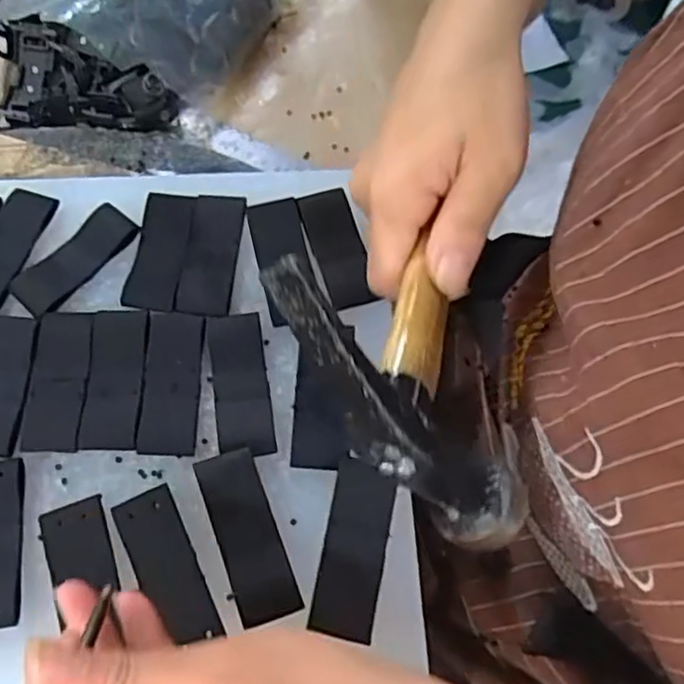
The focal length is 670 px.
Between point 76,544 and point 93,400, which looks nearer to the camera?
point 76,544

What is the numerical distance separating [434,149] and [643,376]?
0.113 meters

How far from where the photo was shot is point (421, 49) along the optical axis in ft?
0.966

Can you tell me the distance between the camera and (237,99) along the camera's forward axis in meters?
0.412

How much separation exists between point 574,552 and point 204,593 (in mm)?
150

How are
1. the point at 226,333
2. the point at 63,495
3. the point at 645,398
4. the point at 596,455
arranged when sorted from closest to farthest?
the point at 645,398 < the point at 596,455 < the point at 63,495 < the point at 226,333

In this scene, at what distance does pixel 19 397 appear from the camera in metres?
0.287

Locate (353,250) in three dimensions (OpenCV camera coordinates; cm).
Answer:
(0.4, -4.5, 32.8)

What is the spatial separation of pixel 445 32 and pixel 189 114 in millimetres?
177

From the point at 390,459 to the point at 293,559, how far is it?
0.072 meters

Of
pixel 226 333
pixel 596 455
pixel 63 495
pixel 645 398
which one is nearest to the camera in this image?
pixel 645 398

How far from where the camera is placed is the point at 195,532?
0.274 meters

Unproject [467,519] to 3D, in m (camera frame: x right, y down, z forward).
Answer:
(0.046, 0.066, 0.258)

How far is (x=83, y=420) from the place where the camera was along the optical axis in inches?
11.20

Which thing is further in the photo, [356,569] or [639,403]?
[356,569]

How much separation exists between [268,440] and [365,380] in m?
0.086

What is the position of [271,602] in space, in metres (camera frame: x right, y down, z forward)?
(-0.028, 0.101, 0.261)

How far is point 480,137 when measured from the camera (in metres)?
0.261

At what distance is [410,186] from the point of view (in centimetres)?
26.9

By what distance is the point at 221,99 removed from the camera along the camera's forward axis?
40.9 cm

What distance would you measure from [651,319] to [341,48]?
0.295 meters

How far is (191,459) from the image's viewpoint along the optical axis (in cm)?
28.2
